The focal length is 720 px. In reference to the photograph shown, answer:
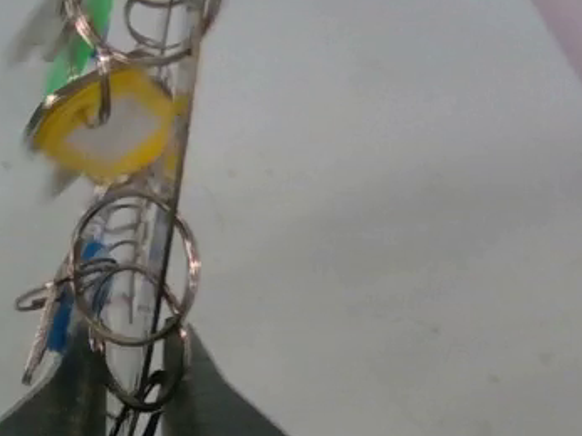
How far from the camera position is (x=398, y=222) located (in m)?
0.490

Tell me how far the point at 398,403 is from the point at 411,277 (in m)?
0.085

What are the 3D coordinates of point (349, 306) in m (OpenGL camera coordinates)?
(0.032, -0.052, -0.438)

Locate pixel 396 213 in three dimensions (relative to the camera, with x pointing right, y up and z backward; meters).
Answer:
(0.065, 0.002, -0.493)

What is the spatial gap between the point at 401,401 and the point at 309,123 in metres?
0.187

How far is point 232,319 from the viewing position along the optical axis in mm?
393

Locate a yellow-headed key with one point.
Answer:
(103, 126)

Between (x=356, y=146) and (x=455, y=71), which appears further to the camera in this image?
(x=455, y=71)

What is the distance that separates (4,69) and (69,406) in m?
0.348

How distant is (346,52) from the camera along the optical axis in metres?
0.543

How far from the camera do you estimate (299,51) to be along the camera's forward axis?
521mm

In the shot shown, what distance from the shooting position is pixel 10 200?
0.357 meters

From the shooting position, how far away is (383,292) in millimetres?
456

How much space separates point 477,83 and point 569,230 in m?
0.131

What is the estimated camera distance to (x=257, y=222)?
432 mm

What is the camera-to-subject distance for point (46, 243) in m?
0.356

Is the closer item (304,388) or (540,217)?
(304,388)

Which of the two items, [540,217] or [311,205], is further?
[540,217]
